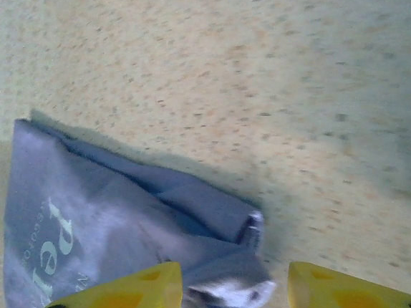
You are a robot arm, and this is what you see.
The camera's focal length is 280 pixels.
left/right distance from the fingertips to the t-shirt at pixel [108, 212]
Answer in inches. No need to be exact. left: 3
What distance along the pointing axis separates the jaws from the t-shirt at pixel [108, 212]? Answer in inches. No need to be exact. Leave out the unit. 3
